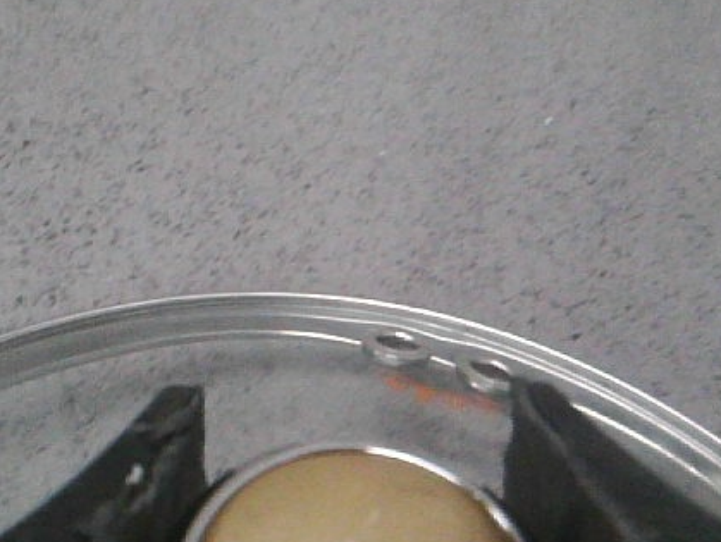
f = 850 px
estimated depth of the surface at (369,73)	37 centimeters
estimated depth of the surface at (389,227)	30 centimeters
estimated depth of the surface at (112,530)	8 centimeters
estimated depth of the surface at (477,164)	33 centimeters
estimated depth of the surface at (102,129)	32 centimeters
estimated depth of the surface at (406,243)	30 centimeters
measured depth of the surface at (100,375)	22 centimeters
